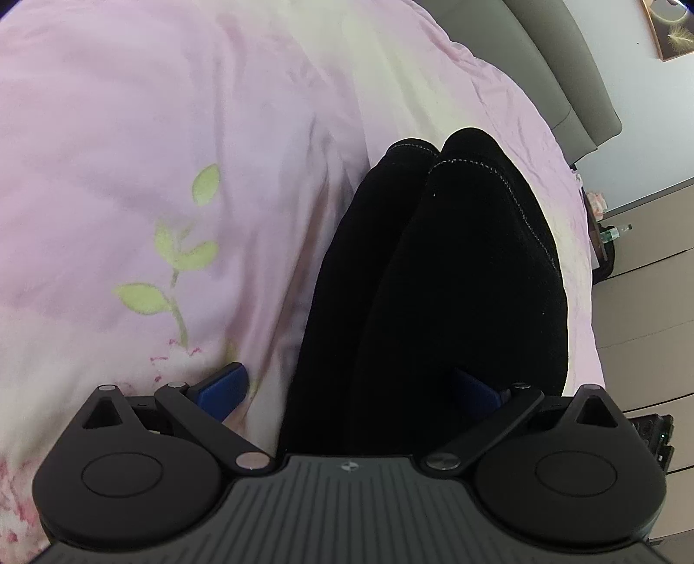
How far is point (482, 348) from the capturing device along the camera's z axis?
0.478 feet

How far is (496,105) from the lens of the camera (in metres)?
0.62

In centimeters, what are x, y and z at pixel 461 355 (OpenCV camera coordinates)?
(5.3, 3.1, 14.3)

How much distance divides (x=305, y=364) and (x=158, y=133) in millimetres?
141

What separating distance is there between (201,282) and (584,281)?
1.00 metres

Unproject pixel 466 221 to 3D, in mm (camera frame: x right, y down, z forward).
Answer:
(58, -33, 148)

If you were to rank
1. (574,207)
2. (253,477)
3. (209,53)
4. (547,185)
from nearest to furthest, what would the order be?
(253,477), (209,53), (547,185), (574,207)

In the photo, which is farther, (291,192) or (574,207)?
(574,207)

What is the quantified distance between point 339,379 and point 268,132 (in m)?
0.15

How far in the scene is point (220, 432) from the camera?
0.228ft

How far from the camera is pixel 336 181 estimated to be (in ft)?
0.68

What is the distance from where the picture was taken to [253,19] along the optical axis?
18.8 cm

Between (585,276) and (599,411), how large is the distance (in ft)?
3.25

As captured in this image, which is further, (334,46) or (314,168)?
(334,46)

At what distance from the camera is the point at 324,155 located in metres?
0.20

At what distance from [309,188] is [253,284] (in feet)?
0.24

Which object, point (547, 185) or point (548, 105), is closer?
point (547, 185)

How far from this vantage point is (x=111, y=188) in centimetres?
11.1

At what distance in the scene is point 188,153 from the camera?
139 millimetres

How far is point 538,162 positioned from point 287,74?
0.76m

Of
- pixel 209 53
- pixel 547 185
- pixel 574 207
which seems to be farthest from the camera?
pixel 574 207

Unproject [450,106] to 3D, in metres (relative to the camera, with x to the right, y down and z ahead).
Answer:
(0.162, -0.285, 0.431)

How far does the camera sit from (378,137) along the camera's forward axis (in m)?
0.26
